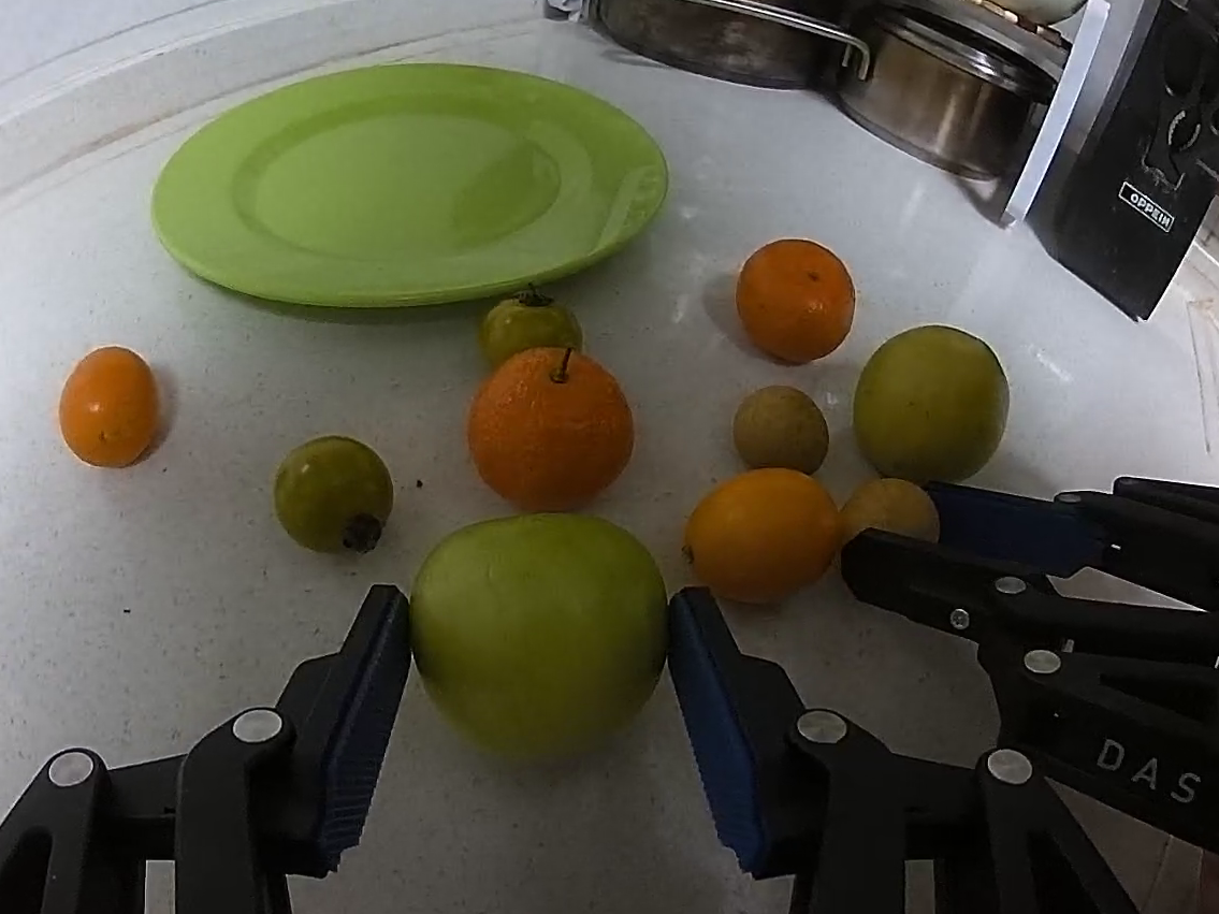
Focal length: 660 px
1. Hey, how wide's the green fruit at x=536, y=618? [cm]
4.4
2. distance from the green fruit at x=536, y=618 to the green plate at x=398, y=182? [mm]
221
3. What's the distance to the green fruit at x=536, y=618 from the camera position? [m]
0.102
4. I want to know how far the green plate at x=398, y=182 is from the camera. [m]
0.264
